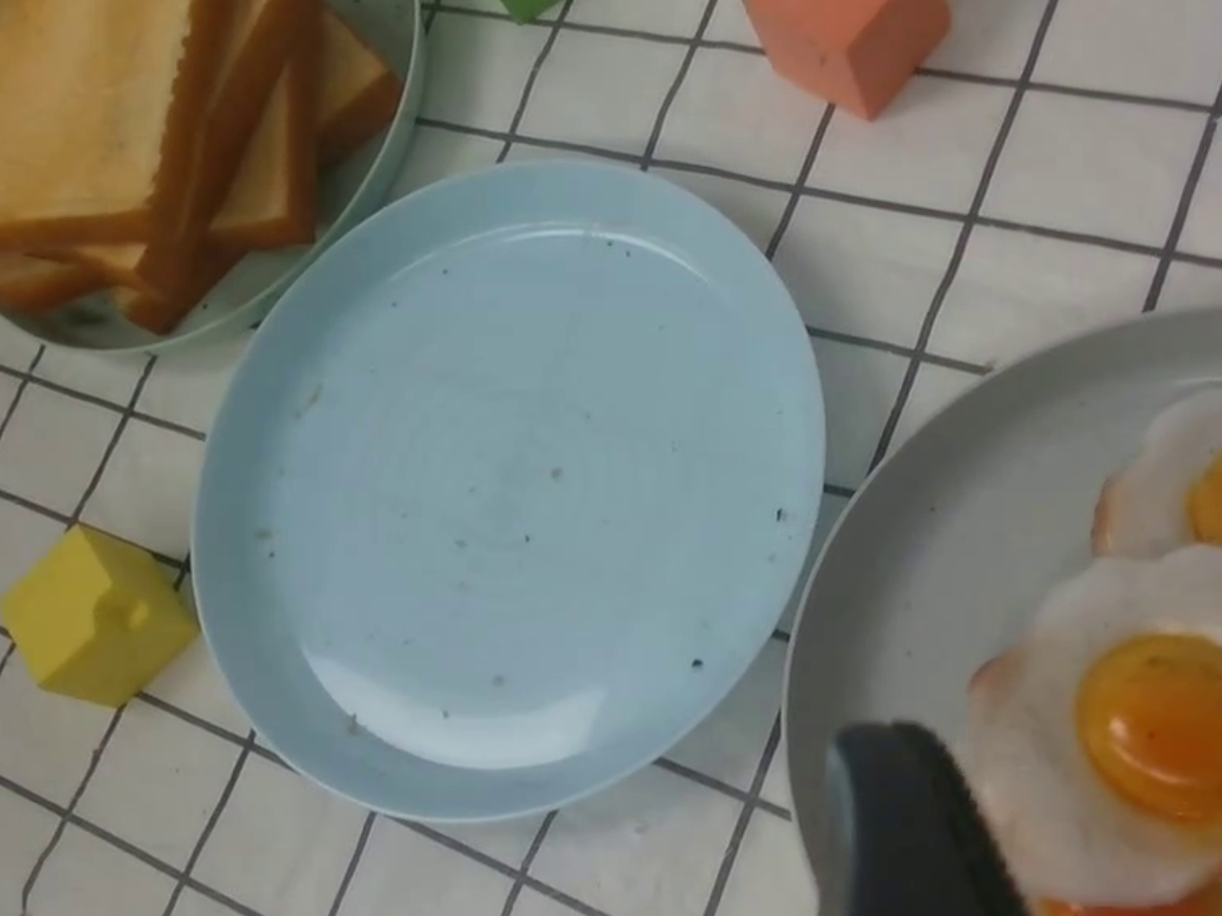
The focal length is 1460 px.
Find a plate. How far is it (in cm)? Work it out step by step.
Position in the image: (512, 471)
Opposite edges: (354, 800), (664, 181)
Size in the image = √((664 - 354)² + (800 - 181)²) = 692 px
Physical size ≈ 19.5 cm
Depth = focal length · physical size / size in the image = 1460 · 19.5 / 692 = 41.1 cm
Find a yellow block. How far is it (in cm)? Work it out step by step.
Position in the image: (94, 617)
Opposite edges: (35, 679), (154, 560)
Size in the image = √((154 - 35)² + (679 - 560)²) = 168 px
Physical size ≈ 5.1 cm
Depth = focal length · physical size / size in the image = 1460 · 5.1 / 168 = 44.3 cm
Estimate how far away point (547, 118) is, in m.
0.471
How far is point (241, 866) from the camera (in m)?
0.425
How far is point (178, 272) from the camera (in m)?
0.466
